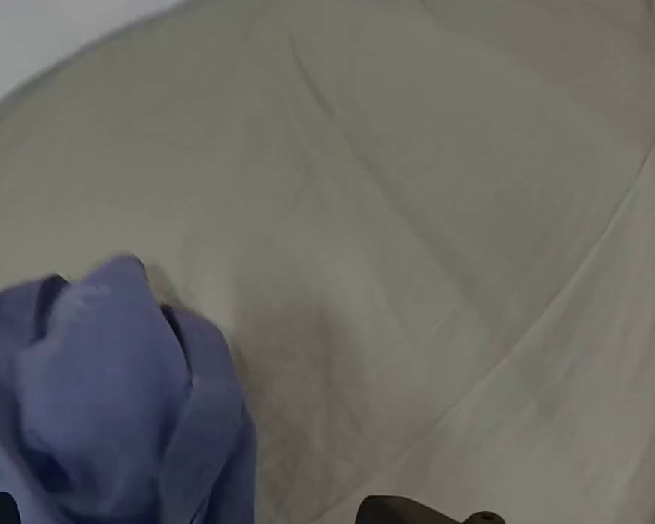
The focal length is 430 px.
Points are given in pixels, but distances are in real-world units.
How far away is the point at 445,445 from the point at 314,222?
0.445ft

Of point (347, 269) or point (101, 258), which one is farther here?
point (101, 258)

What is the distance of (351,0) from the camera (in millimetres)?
450

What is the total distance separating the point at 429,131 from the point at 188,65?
11.35 inches

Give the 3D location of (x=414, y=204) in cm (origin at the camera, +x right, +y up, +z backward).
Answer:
(5.0, 3.2, -24.2)

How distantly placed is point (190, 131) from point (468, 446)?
0.968 ft

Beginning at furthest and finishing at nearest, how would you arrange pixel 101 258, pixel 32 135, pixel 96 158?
1. pixel 32 135
2. pixel 96 158
3. pixel 101 258

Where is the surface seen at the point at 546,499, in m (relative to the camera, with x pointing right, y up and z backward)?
(0.095, -0.088, -0.145)

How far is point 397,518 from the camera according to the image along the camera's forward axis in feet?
0.294

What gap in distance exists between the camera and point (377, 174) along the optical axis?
0.850 ft

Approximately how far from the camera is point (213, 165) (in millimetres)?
291

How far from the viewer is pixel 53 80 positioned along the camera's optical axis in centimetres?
53.9

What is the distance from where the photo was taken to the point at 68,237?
272mm

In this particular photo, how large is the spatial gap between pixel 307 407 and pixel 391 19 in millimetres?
381

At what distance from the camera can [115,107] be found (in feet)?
1.301

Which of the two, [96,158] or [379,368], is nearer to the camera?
[379,368]

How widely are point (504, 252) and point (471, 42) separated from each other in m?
0.227

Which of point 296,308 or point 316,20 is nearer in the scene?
point 296,308

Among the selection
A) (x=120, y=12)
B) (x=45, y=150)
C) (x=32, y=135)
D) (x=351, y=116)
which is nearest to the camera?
(x=351, y=116)

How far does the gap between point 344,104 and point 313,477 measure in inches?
9.94

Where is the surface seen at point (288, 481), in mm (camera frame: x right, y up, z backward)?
(-12, -89, -160)

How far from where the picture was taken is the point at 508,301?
0.652ft

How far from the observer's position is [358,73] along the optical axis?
336mm
